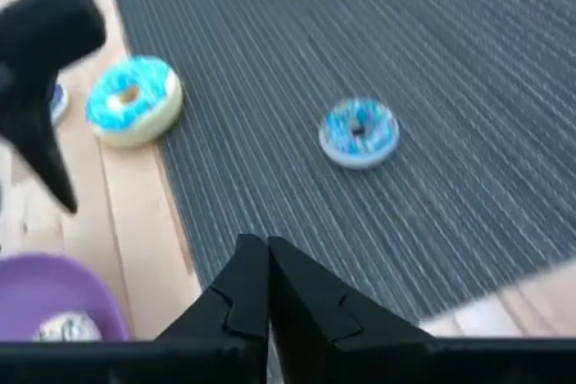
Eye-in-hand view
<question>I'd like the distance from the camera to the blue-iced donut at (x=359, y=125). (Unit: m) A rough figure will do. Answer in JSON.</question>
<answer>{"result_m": 0.27}</answer>
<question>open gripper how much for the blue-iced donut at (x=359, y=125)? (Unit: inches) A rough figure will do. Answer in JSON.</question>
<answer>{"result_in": 2}</answer>
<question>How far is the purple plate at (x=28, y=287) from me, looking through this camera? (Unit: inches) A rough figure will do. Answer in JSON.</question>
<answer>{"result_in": 11}</answer>
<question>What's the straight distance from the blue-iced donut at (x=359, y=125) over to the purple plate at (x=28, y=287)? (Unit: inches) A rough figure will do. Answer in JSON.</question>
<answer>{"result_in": 10}</answer>
